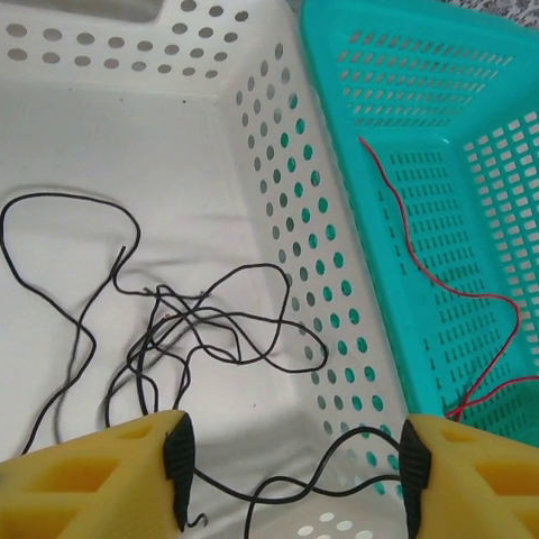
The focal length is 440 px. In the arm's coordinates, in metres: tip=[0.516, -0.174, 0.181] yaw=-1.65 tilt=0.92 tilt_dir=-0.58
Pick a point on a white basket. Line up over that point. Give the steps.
White basket: at (267, 146)
Spot straight below the gripper: (129, 424)
Offset right in the picture ≈ 0.051 m
Offset up in the picture ≈ 0.156 m
Picture right, in the arm's axes = (cos(yaw), sin(yaw)) = (cos(-1.65), sin(-1.65)) = (-0.079, -0.997)
Picture up, in the arm's axes = (-sin(yaw), cos(yaw)) = (0.997, -0.079)
Move = offset right · picture right + offset up · picture up = 0.051 · (-0.079, -0.997) + 0.156 · (0.997, -0.079) = (0.152, -0.063) m
Target = tip + move = (0.516, -0.174) + (0.152, -0.063) = (0.668, -0.237) m
Length of the move = √(0.152² + (-0.063)²) = 0.165 m
Lined up before moving (within 0.02 m)? 0.165 ≥ 0.02, so no
